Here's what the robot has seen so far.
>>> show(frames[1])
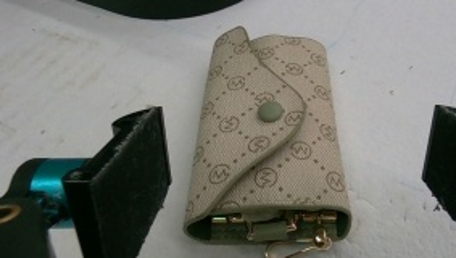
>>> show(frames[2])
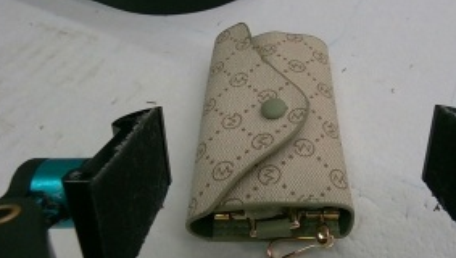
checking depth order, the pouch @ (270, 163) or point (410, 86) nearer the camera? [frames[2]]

The pouch @ (270, 163)

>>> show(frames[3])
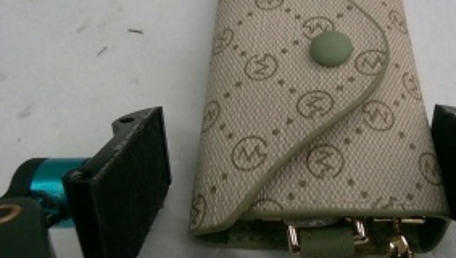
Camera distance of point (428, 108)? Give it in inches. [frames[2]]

6.6 in

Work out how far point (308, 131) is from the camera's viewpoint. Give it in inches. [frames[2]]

5.5 in

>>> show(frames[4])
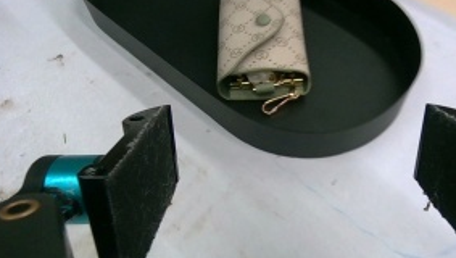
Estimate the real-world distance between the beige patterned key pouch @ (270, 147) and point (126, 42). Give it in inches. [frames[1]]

5.7 in

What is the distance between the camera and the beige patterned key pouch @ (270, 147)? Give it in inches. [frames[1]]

5.1 in

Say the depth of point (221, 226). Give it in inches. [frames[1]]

5.5 in

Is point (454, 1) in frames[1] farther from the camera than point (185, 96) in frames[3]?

Yes

